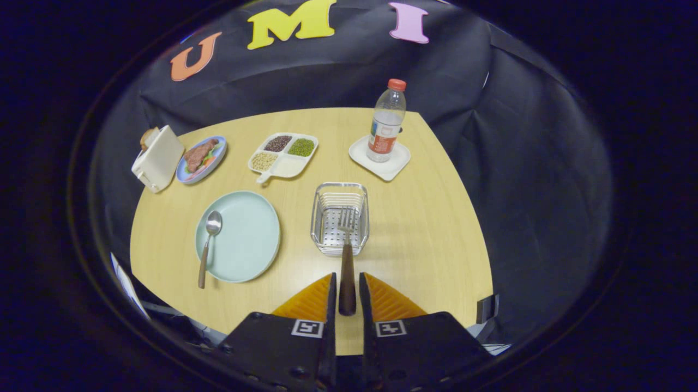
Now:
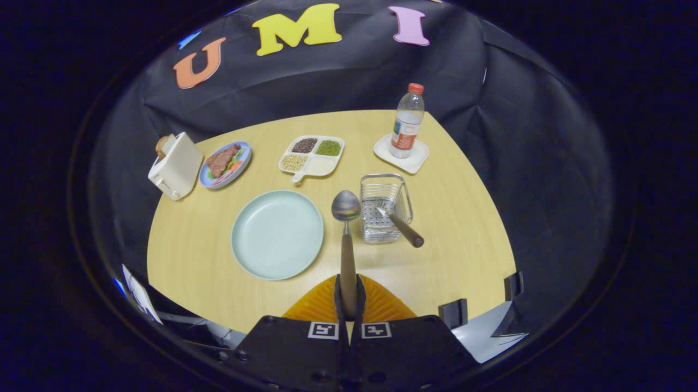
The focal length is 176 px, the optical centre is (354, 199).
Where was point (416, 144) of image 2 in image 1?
[396, 147]
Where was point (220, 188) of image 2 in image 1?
[193, 184]
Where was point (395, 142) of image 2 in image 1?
[371, 145]
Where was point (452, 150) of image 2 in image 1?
[437, 156]
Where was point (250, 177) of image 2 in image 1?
[221, 173]
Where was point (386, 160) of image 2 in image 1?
[360, 164]
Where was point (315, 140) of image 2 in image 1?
[289, 138]
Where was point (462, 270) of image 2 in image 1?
[430, 292]
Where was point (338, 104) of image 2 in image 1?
[324, 101]
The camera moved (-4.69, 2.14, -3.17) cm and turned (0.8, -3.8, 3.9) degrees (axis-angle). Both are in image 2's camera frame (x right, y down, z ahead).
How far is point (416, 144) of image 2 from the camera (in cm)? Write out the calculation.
Match in image 1: (396, 147)
Lens distortion: too large to triangulate
Depth ≈ 45.5 cm
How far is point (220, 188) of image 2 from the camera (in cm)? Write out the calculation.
Match in image 1: (193, 184)
Lens distortion: too large to triangulate
Depth ≈ 40.5 cm
